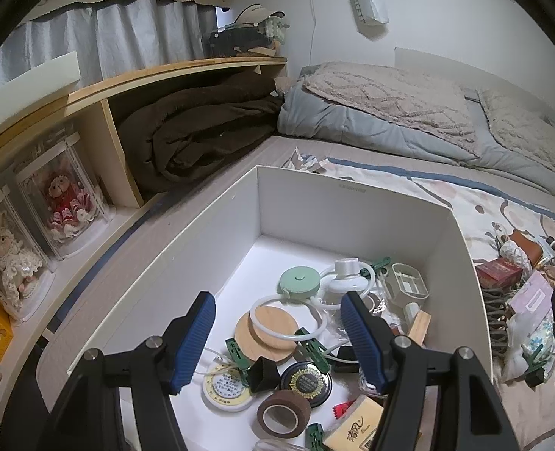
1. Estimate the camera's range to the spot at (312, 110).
That's 70.5cm.
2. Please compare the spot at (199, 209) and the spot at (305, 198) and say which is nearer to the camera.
I'd say the spot at (305, 198).
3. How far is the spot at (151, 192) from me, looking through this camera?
Estimated at 45.1cm.
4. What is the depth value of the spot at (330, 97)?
Estimated at 68.6cm.
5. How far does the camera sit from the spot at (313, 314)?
Roughly 25.0cm from the viewpoint.
